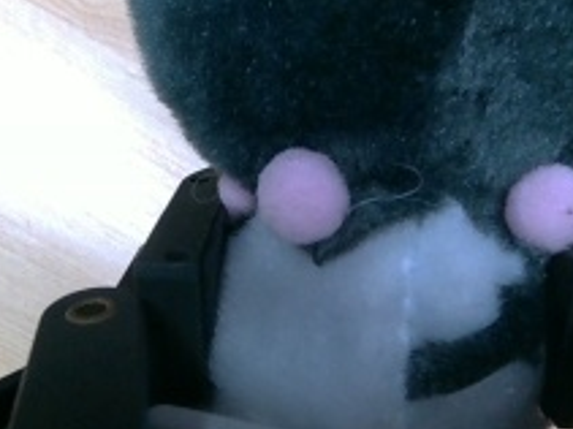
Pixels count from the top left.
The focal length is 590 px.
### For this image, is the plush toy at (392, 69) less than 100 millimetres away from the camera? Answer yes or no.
yes

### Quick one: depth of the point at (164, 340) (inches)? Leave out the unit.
3.1

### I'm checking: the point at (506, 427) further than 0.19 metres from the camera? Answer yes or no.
no

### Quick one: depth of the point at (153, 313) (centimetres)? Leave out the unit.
7.7

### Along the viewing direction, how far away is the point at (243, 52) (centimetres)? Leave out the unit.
6.6

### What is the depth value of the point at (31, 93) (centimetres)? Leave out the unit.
22.5

